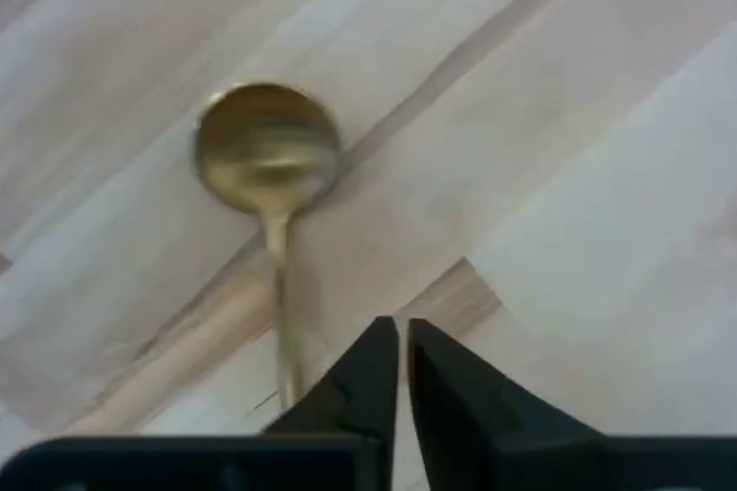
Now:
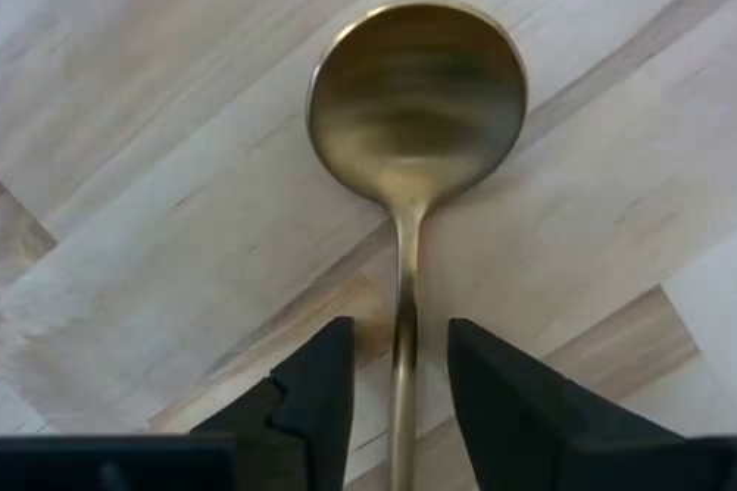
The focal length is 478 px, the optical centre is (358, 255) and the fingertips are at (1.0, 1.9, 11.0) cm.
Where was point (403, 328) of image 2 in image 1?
[281, 305]
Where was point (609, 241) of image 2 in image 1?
[425, 230]
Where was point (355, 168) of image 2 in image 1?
[233, 191]
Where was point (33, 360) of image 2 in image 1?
out of view
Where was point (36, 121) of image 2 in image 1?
out of view
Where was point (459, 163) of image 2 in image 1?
[307, 182]
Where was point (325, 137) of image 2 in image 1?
[210, 171]
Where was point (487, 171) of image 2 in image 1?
[326, 188]
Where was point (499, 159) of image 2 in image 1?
[333, 179]
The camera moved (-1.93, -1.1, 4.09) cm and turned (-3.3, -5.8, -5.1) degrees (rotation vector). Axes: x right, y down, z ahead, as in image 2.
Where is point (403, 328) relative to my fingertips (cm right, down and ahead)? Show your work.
Same point in image 1: (281, 305)
Lens distortion: small
With the camera's turn undone = (281, 305) rotated by (3.3, 5.8, 5.1) degrees = (327, 272)
Shift in x = 327 - 403 = -76 px
Pixels from centre = 327 - 358 = -31 px
Depth = (focal length × move right - pixels from centre × move ahead) / shift = (478 × (-1.93) - (-31) × 4.09) / (-76) = (-922.54 - (-126.79)) / (-76) = -795.75 / (-76) = 10.5 cm
Right of the camera = (x - centre x) × depth / focal length = (403 - 358) × 10.5 / 478 = 1.0 cm
Down from the camera = (y - centre y) × depth / focal length = (328 - 255) × 10.5 / 478 = 1.6 cm
From the fingertips = (right, down, depth) - fingertips = (1.0, 1.6, 10.5) - (1.0, 1.9, 11.0) = (0.0, -0.3, -0.5) cm
Between the fingers? yes
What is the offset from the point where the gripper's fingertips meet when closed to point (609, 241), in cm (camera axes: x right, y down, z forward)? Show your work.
Same point in image 1: (425, 230)
Lens distortion: small
With the camera's turn undone = (425, 230) rotated by (3.3, 5.8, 5.1) degrees = (479, 210)
Shift in x = 479 - 609 = -130 px
Pixels from centre = 479 - 358 = 121 px
Depth = (focal length × move right - pixels from centre × move ahead) / shift = (478 × (-1.93) - 121 × 4.09) / (-130) = (-922.54 - 494.89) / (-130) = -1417.43 / (-130) = 10.9 cm
Right of the camera = (x - centre x) × depth / focal length = (609 - 358) × 10.9 / 478 = 5.7 cm
Down from the camera = (y - centre y) × depth / focal length = (241 - 255) × 10.9 / 478 = -0.3 cm
From the fingertips = (right, down, depth) - fingertips = (5.7, -0.3, 10.9) - (1.0, 1.9, 11.0) = (4.7, -2.2, -0.1) cm
Between the fingers? no
